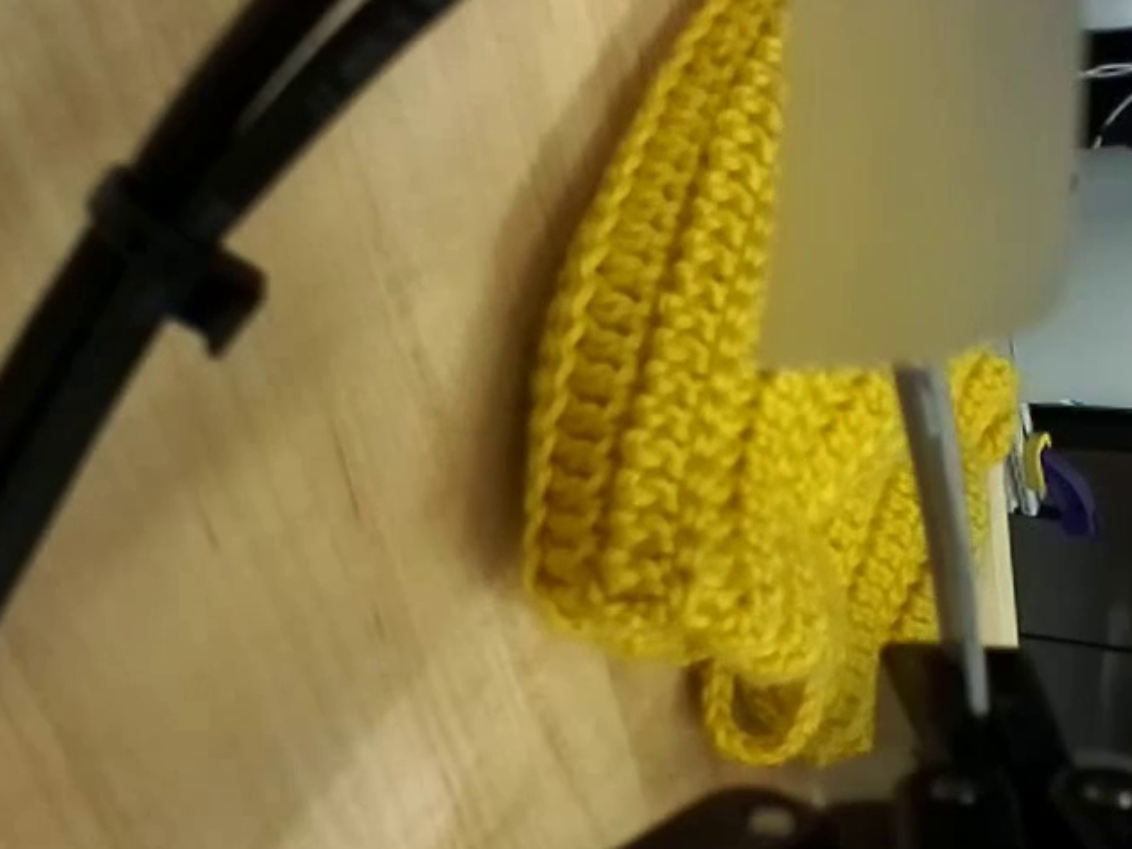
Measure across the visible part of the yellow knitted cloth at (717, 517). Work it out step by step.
Actual span ≈ 14.5 cm
Endpoints: (637, 115), (766, 761)
Span in pixels = sqrt((766 - 637)^2 + (761 - 115)^2) = 659 px
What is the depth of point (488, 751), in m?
0.258
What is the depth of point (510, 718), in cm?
26.2
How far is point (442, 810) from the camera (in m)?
0.249
